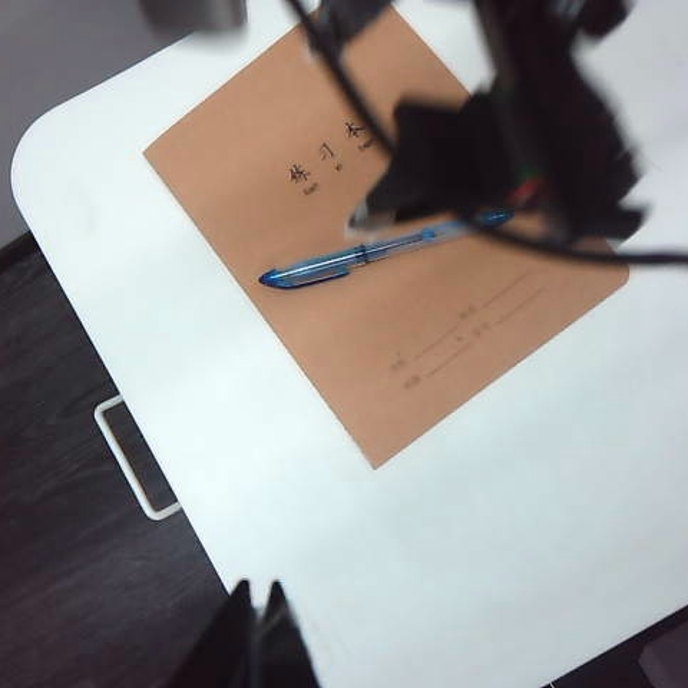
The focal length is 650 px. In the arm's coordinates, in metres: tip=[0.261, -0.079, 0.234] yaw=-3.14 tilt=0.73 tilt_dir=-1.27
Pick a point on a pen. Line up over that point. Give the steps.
Pen: pixel (328, 265)
Spot straight below the gripper: (426, 505)
Error right in the picture ≈ -0.056 m
Error up in the picture ≈ 0.138 m
Picture right, in the arm's axes = (cos(yaw), sin(yaw)) = (cos(-3.14), sin(-3.14)) = (-1.000, -0.002)
Picture up, in the arm's axes = (-sin(yaw), cos(yaw)) = (0.002, -1.000)
Move = error right * picture right + error up * picture up = -0.056 * (-1.000, -0.002) + 0.138 * (0.002, -1.000) = (0.056, -0.138) m
Target = tip + move = (0.261, -0.079) + (0.056, -0.138) = (0.317, -0.217) m
Length of the move = sqrt(0.056^2 + (-0.138)^2) = 0.149 m
Lined up to begin with (within 0.02 m)? 0.149 >= 0.02, so no
